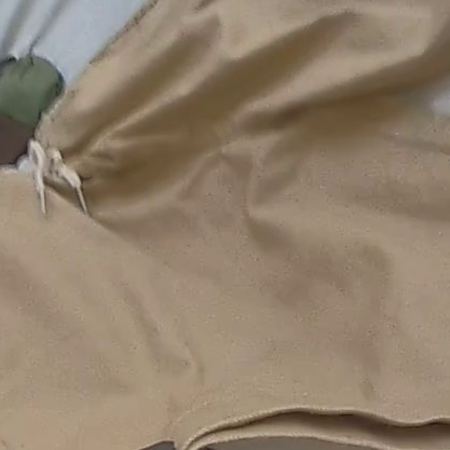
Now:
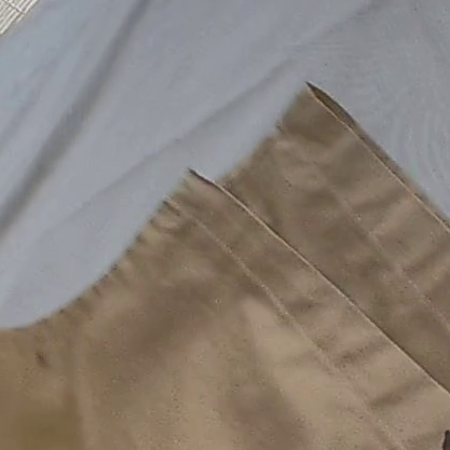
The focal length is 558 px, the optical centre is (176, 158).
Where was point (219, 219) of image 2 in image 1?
out of view
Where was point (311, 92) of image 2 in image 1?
out of view
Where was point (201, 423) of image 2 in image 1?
out of view
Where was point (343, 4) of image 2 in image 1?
out of view
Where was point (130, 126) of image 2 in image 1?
out of view
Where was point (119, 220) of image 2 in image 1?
out of view
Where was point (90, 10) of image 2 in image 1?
out of view
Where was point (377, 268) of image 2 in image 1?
out of view
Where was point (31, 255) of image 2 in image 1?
out of view
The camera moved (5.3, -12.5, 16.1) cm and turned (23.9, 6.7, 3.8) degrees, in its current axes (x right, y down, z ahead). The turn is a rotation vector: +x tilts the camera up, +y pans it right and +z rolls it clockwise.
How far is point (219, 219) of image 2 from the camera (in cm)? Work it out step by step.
Same point in image 1: out of view, so can't triangulate
Depth by eye ≈ 26.4 cm
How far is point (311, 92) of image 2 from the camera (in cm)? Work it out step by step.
Same point in image 1: out of view, so can't triangulate
Depth by eye ≈ 25.7 cm
